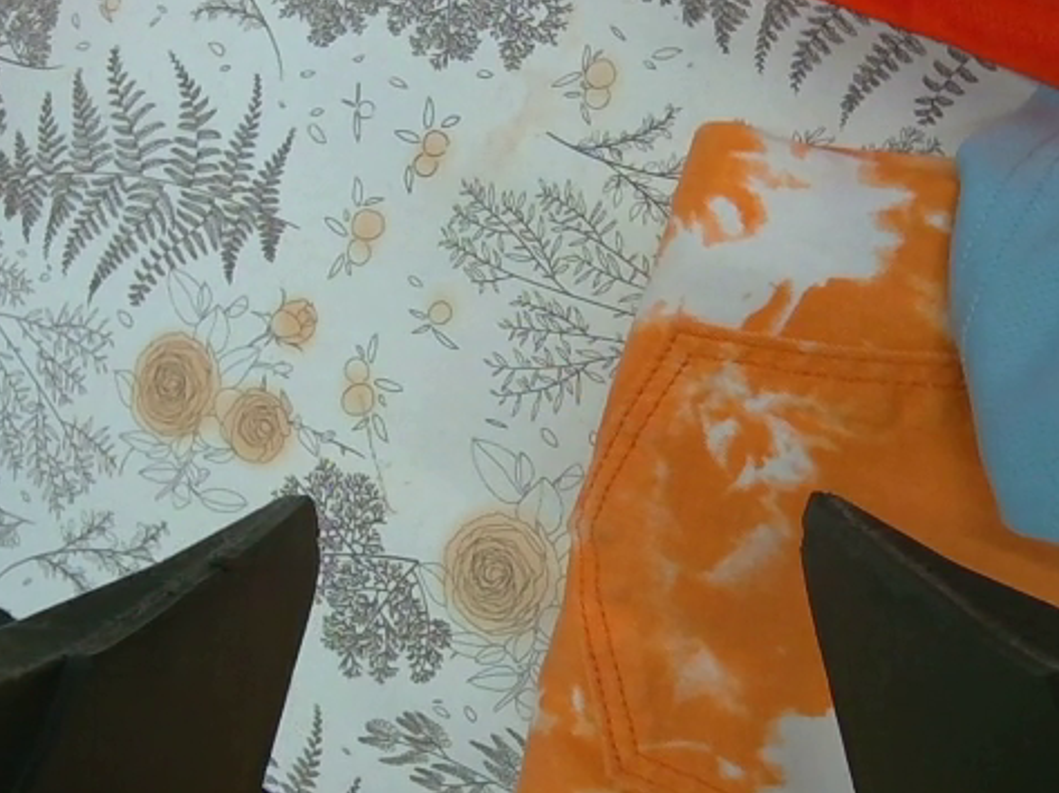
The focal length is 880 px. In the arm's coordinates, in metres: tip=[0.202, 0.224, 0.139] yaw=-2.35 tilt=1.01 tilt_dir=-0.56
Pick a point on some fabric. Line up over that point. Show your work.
Fabric: pixel (786, 366)
Spot straight below the gripper: (676, 507)
Offset right in the image ≈ 0.030 m
Offset up in the image ≈ 0.037 m
Image right, in the arm's axes = (cos(yaw), sin(yaw)) = (cos(-2.35), sin(-2.35)) = (-0.703, -0.711)
Image up, in the arm's axes = (-sin(yaw), cos(yaw)) = (0.711, -0.703)
Move = offset right * image right + offset up * image up = 0.030 * (-0.703, -0.711) + 0.037 * (0.711, -0.703) = (0.005, -0.047) m
Goal = tip + move = (0.202, 0.224) + (0.005, -0.047) = (0.207, 0.177) m
Distance to move = sqrt(0.005^2 + (-0.047)^2) = 0.047 m
Lined up to begin with (within 0.02 m)? 0.047 >= 0.02, so no
